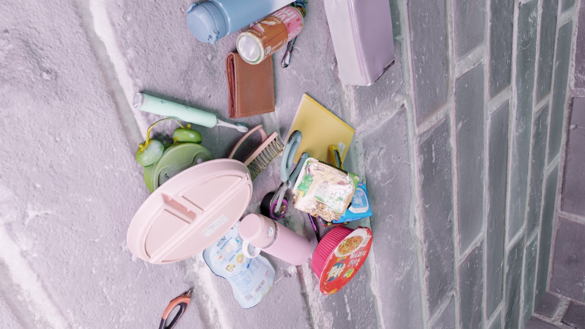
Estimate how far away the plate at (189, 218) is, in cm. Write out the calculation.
Edge pixels: (130, 251), (249, 172)
Actual size across the view ≈ 23.6 cm
Apparent size = √((249 − 130)² + (251 − 172)²) = 143 px
Focal length ≈ 420 px
Distance from the camera = focal length × actual size / apparent size = 420 × 23.6 / 143 = 69.3 cm
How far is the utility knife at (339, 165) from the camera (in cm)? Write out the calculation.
Edge pixels: (331, 145), (351, 205)
Actual size across the view ≈ 14.5 cm
Apparent size = √((351 − 331)² + (205 − 145)²) = 63 px
Distance from the camera = focal length × actual size / apparent size = 420 × 14.5 / 63 = 96.7 cm
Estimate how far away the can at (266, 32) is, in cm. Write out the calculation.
Edge pixels: (238, 53), (305, 11)
Actual size across the view ≈ 14.2 cm
Apparent size = √((305 − 238)² + (53 − 11)²) = 79 px
Distance from the camera = focal length × actual size / apparent size = 420 × 14.2 / 79 = 75.5 cm
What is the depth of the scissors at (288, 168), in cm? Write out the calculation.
Edge pixels: (301, 133), (272, 214)
Actual size across the view ≈ 17.1 cm
Apparent size = √((301 − 272)² + (214 − 133)²) = 86 px
Distance from the camera = focal length × actual size / apparent size = 420 × 17.1 / 86 = 83.5 cm
